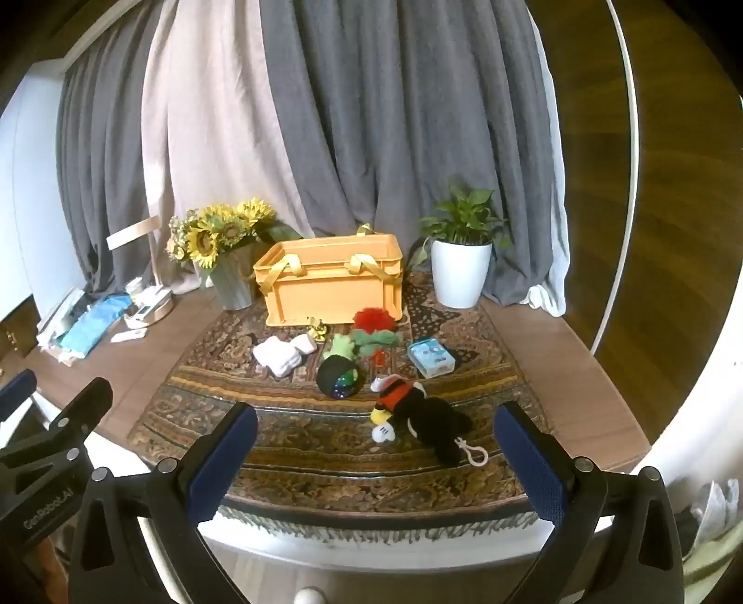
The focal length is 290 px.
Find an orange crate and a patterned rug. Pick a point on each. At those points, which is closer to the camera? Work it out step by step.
Orange crate: at (332, 284), depth ≈ 54.6 cm
Patterned rug: at (325, 446), depth ≈ 34.0 cm
Comparison: 34.0 < 54.6
Closer: patterned rug
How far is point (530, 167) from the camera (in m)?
0.48
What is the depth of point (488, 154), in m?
0.53
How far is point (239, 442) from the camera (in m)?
0.09
